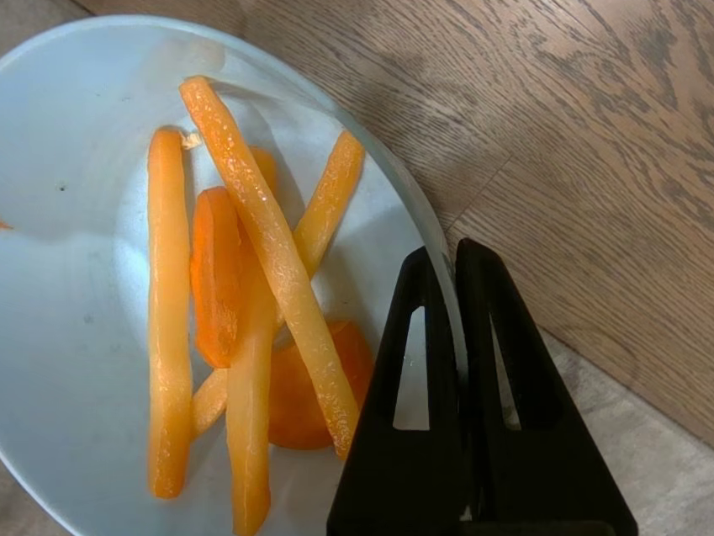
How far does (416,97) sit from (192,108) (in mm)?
446

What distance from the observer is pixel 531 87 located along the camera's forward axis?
51.0 cm

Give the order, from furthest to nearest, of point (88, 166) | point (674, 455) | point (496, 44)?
1. point (674, 455)
2. point (496, 44)
3. point (88, 166)

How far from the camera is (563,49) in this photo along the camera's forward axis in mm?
487

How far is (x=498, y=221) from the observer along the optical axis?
586 mm

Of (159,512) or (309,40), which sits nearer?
(159,512)

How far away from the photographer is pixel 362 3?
0.506 metres

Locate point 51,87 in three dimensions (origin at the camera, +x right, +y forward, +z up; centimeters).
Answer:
(-6.2, 11.8, 3.7)

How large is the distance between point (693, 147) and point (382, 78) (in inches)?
12.37

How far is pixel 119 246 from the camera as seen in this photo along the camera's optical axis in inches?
6.16

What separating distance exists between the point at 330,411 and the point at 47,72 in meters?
0.091

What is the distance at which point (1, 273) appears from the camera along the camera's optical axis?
5.31 inches

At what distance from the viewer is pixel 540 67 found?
500 mm

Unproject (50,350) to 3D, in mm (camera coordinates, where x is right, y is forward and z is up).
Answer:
(-78, 145, -21)

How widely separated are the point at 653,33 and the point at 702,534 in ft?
2.423

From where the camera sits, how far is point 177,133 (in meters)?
0.140

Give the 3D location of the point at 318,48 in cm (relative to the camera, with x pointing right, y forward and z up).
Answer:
(-3.7, 53.4, 21.2)

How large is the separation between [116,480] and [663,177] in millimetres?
554

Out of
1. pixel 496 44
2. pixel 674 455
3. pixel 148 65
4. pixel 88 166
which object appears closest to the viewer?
pixel 148 65

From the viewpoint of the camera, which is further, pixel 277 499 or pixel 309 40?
pixel 309 40

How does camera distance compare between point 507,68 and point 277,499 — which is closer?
point 277,499

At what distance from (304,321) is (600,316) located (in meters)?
0.585

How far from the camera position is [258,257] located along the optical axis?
123 mm
